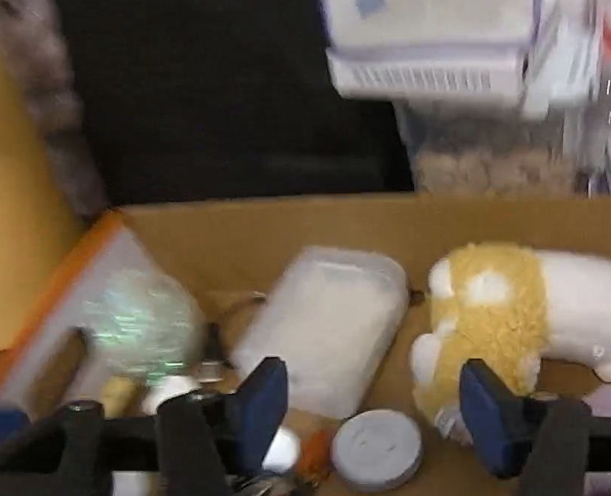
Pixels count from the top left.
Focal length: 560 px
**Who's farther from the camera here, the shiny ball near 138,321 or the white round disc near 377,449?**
shiny ball

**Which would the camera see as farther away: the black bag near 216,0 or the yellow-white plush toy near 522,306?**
black bag

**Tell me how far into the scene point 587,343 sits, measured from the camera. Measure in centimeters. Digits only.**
22.0

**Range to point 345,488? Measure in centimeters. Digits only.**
23.2

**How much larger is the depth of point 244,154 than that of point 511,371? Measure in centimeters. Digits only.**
16.2

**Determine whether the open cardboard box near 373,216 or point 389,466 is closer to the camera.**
point 389,466

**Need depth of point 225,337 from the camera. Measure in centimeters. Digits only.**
32.4

